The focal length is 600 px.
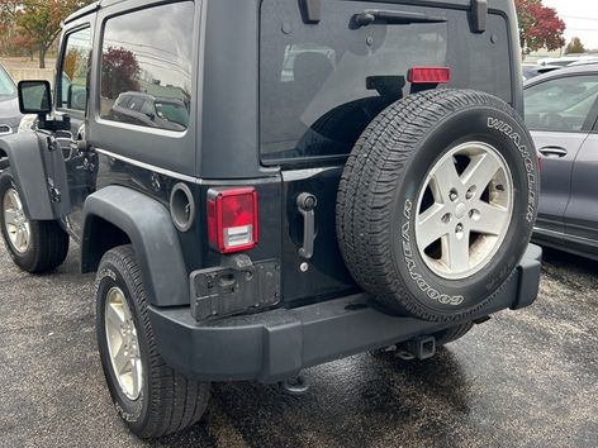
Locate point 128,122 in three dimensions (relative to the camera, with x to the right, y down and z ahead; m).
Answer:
(-0.75, -0.45, 2.62)

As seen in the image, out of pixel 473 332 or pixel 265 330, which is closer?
pixel 265 330

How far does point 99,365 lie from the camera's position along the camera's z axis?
328cm

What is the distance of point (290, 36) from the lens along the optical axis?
2114mm

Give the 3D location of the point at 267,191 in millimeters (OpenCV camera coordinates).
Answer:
(-109, -114, 2099)

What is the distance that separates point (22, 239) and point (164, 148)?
294 cm

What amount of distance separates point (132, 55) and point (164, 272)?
3.53 ft

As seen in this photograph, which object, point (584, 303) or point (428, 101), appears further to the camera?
point (584, 303)

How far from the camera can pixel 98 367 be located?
3.25 m

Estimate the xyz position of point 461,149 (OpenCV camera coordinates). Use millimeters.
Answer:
(595, -271, 2203)

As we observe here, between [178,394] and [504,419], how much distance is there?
156 cm

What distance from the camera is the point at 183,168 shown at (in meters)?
2.12

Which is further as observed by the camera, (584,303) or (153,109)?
(584,303)

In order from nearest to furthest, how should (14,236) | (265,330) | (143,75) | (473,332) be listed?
(265,330) → (143,75) → (473,332) → (14,236)

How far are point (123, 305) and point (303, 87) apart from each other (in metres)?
1.24

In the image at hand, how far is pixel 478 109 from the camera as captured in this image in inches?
84.7

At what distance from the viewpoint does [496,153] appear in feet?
7.50

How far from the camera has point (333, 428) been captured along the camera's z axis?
9.09ft

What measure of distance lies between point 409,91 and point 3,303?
3.19 meters

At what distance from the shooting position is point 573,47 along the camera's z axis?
6814 cm

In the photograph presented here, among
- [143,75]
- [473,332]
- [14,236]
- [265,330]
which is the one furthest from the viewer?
[14,236]

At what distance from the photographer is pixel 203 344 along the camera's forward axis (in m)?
2.06

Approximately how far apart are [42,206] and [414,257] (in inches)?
114
